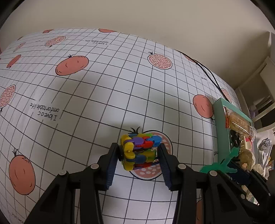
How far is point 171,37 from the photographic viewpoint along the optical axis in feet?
1.088

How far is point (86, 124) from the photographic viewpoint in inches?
5.26

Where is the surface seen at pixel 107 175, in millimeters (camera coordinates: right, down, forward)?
(-23, 48, 71)

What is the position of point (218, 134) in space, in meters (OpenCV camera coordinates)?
(0.171, 0.045, 0.180)

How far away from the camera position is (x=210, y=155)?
0.159 m

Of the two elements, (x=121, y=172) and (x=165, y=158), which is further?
(x=121, y=172)

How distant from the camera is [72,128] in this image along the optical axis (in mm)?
126

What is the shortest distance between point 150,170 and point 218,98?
11.05 inches

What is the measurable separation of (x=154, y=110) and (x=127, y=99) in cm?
4.6

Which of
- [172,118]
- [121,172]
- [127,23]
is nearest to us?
[121,172]

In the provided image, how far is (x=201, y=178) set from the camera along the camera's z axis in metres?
0.063

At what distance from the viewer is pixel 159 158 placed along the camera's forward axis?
104mm

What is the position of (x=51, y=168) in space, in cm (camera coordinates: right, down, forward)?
(-10.9, 6.9, 9.2)

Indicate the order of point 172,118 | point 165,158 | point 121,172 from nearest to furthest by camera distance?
point 165,158, point 121,172, point 172,118

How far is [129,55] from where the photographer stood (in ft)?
0.749

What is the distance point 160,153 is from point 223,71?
0.514m

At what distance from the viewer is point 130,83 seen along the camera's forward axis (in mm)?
185

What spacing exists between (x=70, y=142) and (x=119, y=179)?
0.256 ft

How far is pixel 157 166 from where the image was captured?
0.130 m

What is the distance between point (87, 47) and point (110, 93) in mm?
163

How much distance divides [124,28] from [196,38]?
10.81 inches

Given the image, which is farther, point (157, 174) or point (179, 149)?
point (179, 149)

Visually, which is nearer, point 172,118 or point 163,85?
point 172,118
